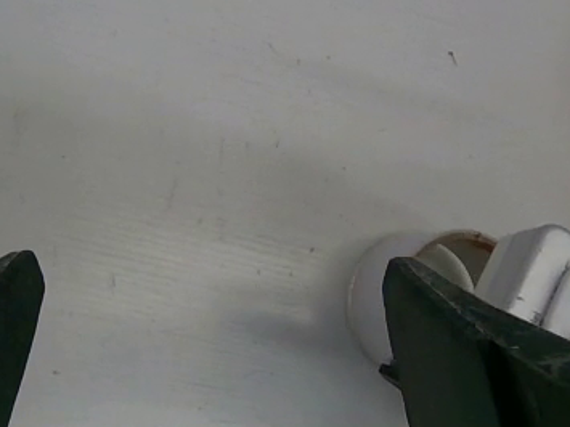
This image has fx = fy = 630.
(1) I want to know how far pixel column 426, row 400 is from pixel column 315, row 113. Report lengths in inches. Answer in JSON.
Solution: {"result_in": 10.6}
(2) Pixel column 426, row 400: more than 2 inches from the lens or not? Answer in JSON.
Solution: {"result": true}
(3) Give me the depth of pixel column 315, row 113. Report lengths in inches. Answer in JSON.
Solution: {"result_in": 14.8}
